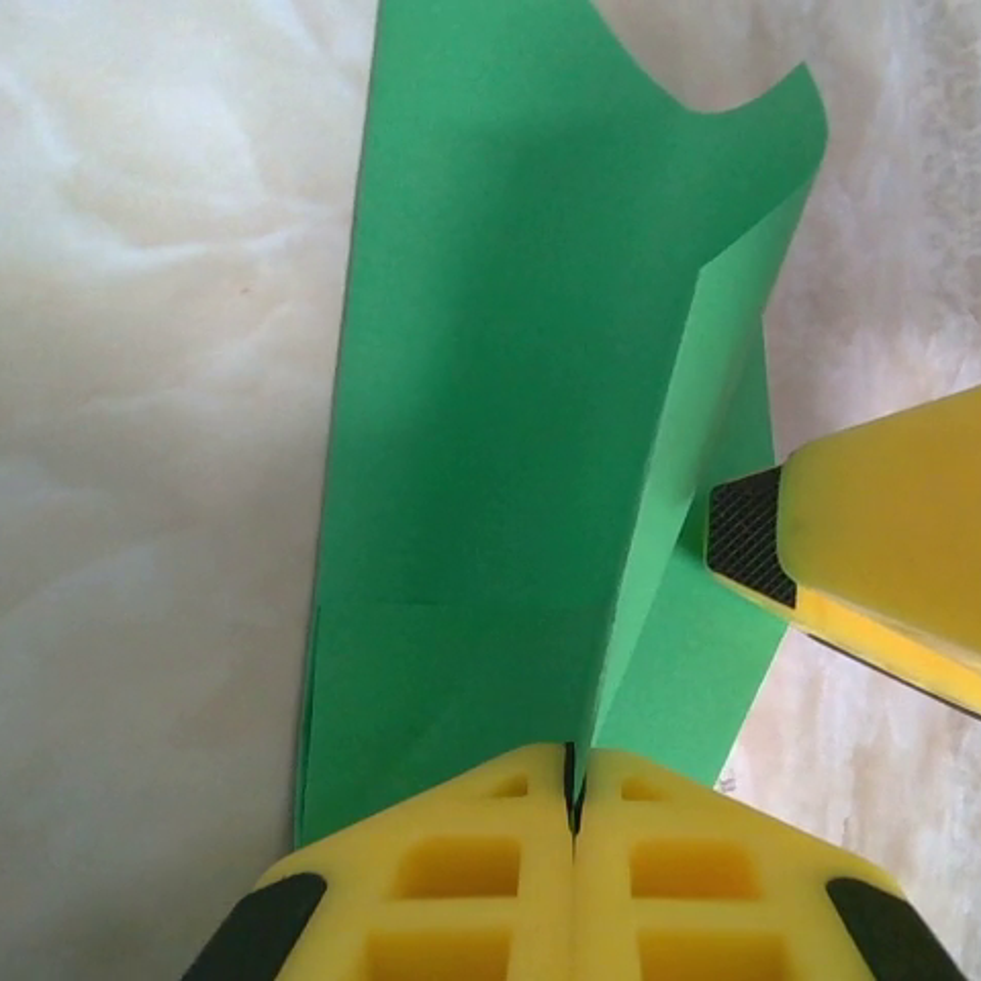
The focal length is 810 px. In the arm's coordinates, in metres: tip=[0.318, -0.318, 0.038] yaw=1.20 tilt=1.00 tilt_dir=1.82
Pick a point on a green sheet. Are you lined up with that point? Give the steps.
Green sheet: pixel (571, 244)
Where the gripper would land if lowered straight down: (448, 759)
Offset right in the image ≈ 0.021 m
Offset up in the image ≈ 0.076 m
Image right, in the arm's axes = (cos(yaw), sin(yaw)) = (cos(1.20), sin(1.20)) = (0.362, 0.932)
Image up, in the arm's axes = (-sin(yaw), cos(yaw)) = (-0.932, 0.362)
Move = offset right × image right + offset up × image up = 0.021 × (0.362, 0.932) + 0.076 × (-0.932, 0.362) = (-0.063, 0.047) m
Goal = tip + move = (0.318, -0.318) + (-0.063, 0.047) = (0.255, -0.271) m
Length of the move = √((-0.063)² + 0.047²) = 0.079 m
Lined up (within 0.02 m)? 0.079 ≥ 0.02, so no
